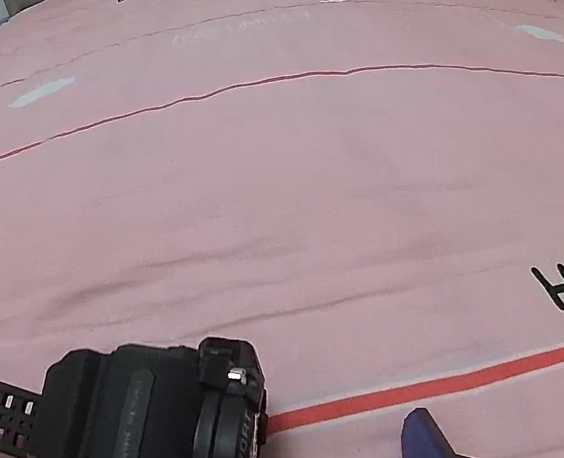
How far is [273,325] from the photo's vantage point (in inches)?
5.67

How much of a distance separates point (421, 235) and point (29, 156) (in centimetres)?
27.1

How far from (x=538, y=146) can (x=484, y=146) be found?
3.9 centimetres

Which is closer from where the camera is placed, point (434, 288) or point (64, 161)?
point (434, 288)

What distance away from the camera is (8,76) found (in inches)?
19.69

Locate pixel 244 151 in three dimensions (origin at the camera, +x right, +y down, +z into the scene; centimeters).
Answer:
(-2.0, -4.2, 23.2)

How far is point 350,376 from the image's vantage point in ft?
0.414

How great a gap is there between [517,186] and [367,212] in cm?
8.2

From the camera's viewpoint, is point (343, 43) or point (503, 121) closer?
point (503, 121)

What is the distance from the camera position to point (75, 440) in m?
0.066

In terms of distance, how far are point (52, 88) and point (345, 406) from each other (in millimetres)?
429

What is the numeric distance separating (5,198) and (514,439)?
29.3 cm

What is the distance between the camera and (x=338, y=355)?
0.433ft

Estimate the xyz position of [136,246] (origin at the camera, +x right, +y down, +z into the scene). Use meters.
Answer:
(-0.064, 0.006, 0.183)

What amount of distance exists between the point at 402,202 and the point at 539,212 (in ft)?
0.219

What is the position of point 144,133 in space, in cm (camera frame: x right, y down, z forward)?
(-8.8, -6.5, 26.7)

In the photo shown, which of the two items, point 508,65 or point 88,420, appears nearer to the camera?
point 88,420

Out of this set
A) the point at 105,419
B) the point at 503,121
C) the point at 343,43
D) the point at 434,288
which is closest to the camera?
the point at 105,419

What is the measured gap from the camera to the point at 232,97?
0.947 feet

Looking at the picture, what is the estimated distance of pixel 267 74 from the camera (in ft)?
1.034

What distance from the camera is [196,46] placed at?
40.4 cm

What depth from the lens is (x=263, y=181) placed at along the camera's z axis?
0.681ft

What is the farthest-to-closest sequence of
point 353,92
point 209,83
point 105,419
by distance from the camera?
point 209,83
point 353,92
point 105,419
